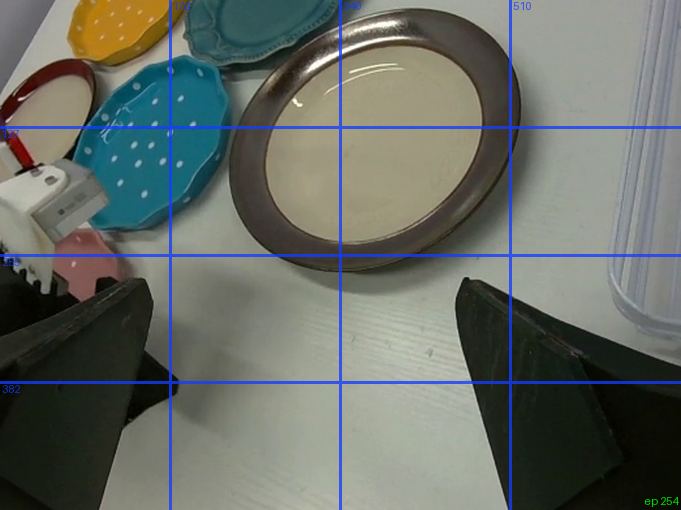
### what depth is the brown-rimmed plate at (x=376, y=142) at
Approximately 0.389 m.

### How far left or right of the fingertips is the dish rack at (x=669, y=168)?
Right: 0.215 m.

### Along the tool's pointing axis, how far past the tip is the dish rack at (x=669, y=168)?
Approximately 0.136 m.

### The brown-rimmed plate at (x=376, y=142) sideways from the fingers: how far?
Right: 0.057 m.

